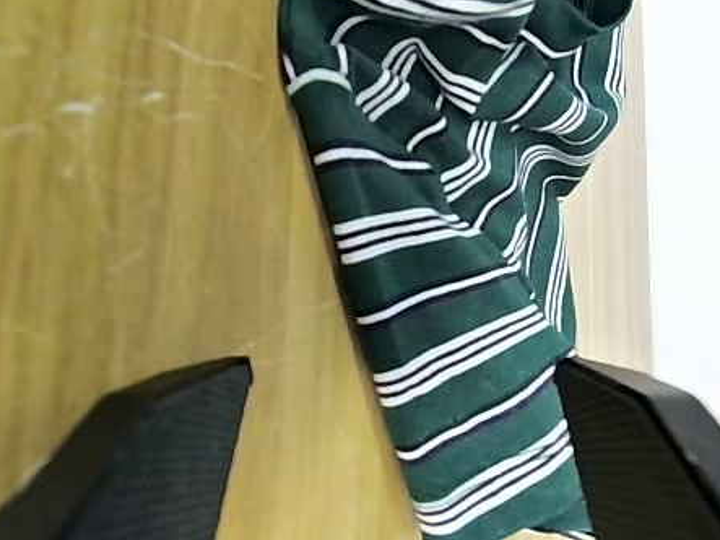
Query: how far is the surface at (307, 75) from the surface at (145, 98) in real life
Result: About 5.2 cm
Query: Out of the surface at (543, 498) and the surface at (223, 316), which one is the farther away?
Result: The surface at (543, 498)
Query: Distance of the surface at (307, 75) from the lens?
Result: About 15.0 cm
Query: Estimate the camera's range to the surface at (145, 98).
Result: About 11.3 cm
